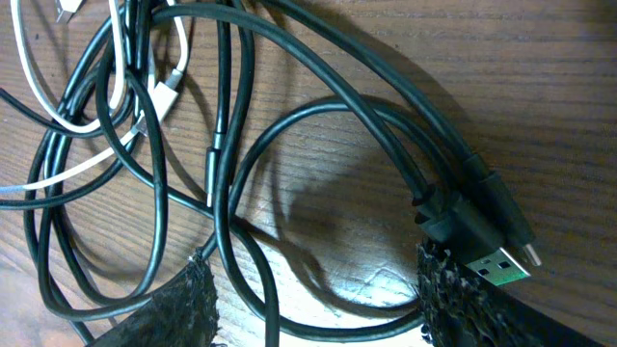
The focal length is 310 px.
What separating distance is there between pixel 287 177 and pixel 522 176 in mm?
76

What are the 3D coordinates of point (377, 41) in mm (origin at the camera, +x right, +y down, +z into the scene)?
(24, -43, 104)

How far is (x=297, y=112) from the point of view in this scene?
11.2 centimetres

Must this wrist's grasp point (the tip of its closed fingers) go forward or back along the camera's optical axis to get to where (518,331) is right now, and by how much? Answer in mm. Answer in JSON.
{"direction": "back", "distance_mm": 41}

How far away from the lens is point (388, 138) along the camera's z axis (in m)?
0.089

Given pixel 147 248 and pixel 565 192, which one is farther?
pixel 147 248

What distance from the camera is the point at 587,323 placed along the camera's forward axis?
85 mm

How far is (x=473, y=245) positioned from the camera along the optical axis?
0.285 feet

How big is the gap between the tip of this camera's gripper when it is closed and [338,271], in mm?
23

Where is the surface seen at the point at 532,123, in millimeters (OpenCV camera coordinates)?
(64, -14, 88)

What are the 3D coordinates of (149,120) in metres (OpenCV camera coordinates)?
(-0.059, -0.019, 0.118)

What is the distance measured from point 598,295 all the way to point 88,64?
0.219 meters

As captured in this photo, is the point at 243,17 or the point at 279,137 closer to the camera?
the point at 243,17

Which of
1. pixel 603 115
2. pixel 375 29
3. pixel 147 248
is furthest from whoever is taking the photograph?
pixel 147 248

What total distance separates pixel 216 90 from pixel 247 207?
0.051m

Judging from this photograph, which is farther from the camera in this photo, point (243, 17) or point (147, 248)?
point (147, 248)

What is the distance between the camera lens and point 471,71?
9.3 cm

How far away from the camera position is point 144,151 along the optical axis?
15.2 cm

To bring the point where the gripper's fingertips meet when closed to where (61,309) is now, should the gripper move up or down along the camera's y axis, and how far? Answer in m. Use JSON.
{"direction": "down", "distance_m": 0.033}

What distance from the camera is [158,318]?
67mm

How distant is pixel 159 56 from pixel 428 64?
118 mm

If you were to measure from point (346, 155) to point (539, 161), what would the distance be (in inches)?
2.23

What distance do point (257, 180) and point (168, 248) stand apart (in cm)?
6.1

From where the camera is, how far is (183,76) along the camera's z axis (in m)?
0.139

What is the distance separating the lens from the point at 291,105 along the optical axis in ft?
0.389

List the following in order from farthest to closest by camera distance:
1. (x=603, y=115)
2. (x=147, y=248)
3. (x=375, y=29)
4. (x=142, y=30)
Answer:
(x=147, y=248) → (x=142, y=30) → (x=375, y=29) → (x=603, y=115)

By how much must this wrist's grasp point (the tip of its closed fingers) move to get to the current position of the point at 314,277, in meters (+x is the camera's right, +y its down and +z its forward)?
(0.004, 0.005, 0.024)
